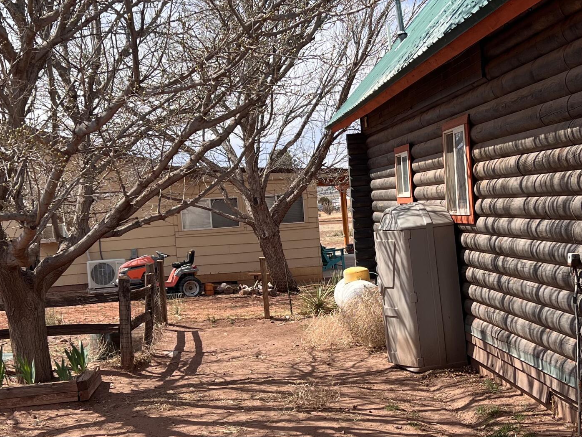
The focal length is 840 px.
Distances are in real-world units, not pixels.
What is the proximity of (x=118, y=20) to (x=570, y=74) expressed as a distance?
461cm

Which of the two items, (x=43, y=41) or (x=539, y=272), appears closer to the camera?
(x=539, y=272)

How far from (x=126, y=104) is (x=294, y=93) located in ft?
33.9

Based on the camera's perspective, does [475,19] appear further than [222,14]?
No

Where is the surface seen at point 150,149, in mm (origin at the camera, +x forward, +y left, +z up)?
(14242, 2324, 1140)

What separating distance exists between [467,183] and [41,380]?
16.9 ft

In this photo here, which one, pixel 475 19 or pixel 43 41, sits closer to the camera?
pixel 475 19

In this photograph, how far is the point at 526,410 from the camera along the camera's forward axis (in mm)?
7525

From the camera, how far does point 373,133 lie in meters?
14.6

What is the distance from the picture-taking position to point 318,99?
64.6 feet

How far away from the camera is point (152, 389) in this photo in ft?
31.5

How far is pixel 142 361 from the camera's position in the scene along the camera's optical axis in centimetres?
1116

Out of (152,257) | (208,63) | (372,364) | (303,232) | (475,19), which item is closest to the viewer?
(475,19)

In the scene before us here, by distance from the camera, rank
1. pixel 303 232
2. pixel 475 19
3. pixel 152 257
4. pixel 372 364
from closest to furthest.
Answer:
pixel 475 19
pixel 372 364
pixel 152 257
pixel 303 232

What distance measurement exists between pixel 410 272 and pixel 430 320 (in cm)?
63

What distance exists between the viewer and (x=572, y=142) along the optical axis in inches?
248

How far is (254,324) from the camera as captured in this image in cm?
1503

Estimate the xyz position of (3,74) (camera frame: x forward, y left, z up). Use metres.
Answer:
(8.52, 2.82, 1.40)

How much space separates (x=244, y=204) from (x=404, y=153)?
10.7m

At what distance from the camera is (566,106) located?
6.31 metres

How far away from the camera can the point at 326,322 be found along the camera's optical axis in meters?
12.5

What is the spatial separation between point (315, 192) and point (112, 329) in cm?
1243

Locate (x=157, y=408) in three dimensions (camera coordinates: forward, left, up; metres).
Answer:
(8.62, 1.36, -1.94)
